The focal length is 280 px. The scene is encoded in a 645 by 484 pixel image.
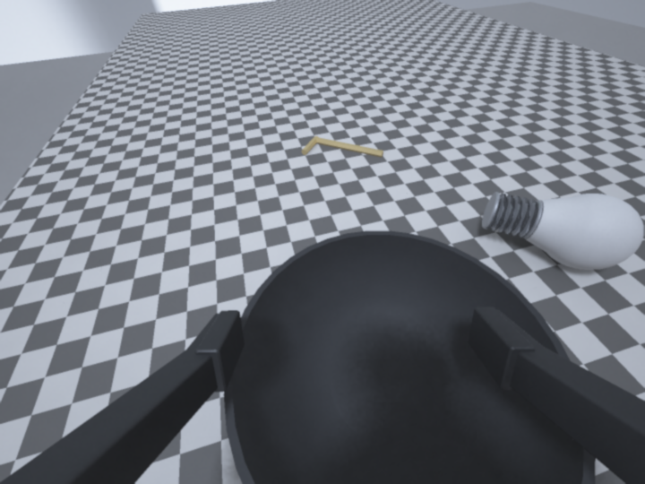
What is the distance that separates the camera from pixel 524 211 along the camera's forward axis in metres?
0.17

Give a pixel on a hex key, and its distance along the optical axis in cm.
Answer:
(341, 146), 28.4 cm

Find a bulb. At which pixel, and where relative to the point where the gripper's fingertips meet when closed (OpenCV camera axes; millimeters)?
(571, 227), offset (129, -41, 53)

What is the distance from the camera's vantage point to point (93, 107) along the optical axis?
1.259 feet

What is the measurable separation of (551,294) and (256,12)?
935 mm

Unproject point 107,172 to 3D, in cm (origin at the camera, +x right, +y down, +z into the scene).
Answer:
(-21.3, -6.9, 27.7)

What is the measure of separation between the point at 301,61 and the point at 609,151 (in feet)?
1.42

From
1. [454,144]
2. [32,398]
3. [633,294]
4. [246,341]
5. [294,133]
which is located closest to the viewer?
[246,341]

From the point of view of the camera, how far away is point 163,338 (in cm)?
16.2

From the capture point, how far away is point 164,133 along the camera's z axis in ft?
1.07

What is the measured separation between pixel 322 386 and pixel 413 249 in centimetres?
8.3

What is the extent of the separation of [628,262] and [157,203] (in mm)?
352

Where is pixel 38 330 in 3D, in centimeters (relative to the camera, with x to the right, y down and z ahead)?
(-17.1, 5.3, 16.9)

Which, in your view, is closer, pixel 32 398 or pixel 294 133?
pixel 32 398

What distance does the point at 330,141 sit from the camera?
0.945ft

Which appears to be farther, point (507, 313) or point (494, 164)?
point (494, 164)

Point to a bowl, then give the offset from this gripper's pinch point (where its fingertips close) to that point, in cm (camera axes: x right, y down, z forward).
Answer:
(386,374), offset (2.0, 3.4, 3.5)

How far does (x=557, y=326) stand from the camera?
0.516 feet

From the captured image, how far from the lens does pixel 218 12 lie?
0.77 m

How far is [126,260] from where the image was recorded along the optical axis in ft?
0.66
